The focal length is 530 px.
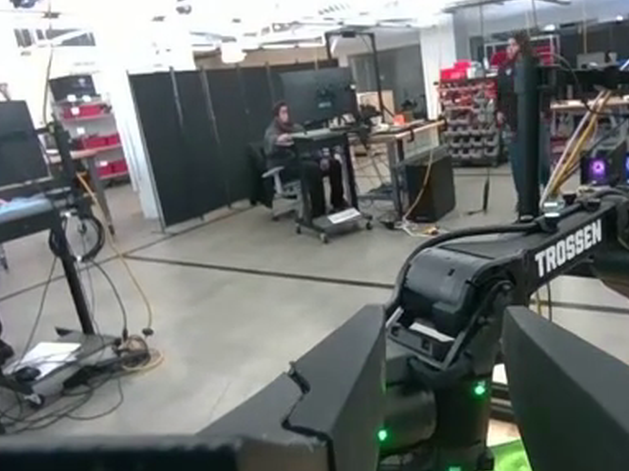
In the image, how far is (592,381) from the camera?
67 millimetres

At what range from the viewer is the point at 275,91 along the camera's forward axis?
216.46 inches

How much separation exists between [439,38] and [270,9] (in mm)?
1744

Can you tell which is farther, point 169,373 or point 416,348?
point 169,373

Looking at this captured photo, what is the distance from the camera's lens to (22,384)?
2.790m

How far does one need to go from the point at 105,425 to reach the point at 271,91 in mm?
3817

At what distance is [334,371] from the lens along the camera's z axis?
0.075m

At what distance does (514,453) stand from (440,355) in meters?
0.491

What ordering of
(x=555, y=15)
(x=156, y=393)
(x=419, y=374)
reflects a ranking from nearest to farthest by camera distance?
(x=419, y=374) < (x=156, y=393) < (x=555, y=15)

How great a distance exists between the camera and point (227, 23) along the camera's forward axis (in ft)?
17.893

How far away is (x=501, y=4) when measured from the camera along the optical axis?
5179 millimetres

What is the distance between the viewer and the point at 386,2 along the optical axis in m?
5.366

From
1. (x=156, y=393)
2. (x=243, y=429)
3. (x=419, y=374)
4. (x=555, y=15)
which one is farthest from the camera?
(x=555, y=15)

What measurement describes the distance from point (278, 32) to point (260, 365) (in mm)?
3937

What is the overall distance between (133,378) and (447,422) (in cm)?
276.9

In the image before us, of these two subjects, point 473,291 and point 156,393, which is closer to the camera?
point 473,291

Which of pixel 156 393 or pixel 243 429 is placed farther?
pixel 156 393

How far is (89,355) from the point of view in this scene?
2.988 meters

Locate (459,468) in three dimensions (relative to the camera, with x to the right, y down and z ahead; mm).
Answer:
(94, 152, 335)

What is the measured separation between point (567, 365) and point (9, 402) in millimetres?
3251

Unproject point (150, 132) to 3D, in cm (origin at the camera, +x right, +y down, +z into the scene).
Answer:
(-144.7, -92.9, 504.8)

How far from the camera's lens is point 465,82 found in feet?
17.007

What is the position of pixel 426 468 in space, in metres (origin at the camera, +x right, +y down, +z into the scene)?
(0.072, 0.150, 0.334)
